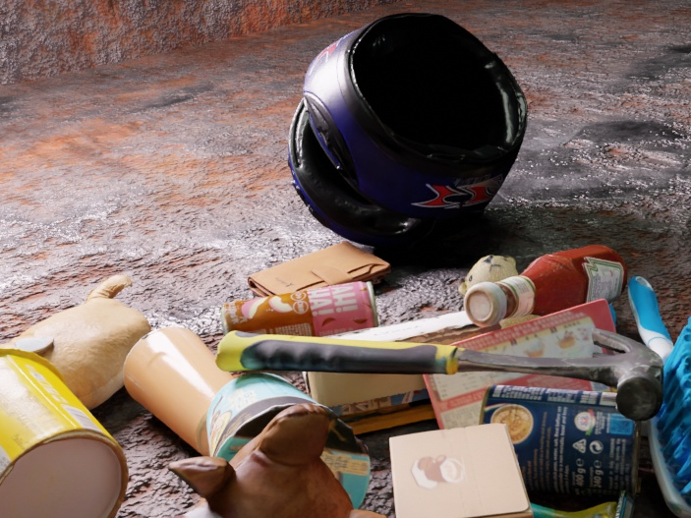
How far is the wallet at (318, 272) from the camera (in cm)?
100.5
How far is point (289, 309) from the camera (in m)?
0.848
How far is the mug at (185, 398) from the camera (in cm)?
75.7
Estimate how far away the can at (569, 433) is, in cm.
64.4
